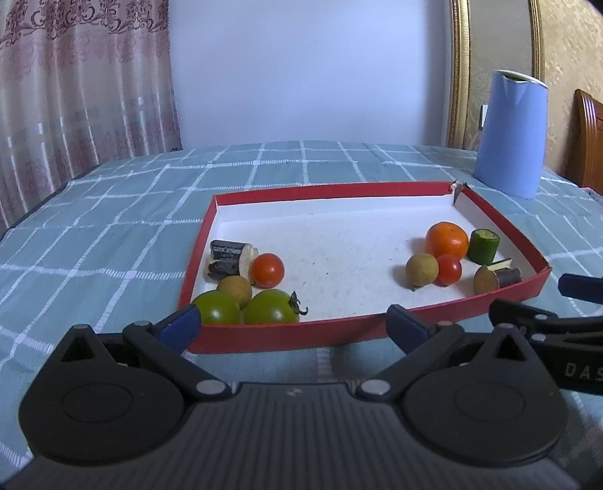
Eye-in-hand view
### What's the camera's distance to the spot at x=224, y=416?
5.0 centimeters

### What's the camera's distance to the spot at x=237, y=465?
3.7 centimeters

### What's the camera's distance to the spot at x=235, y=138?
120.3 centimeters

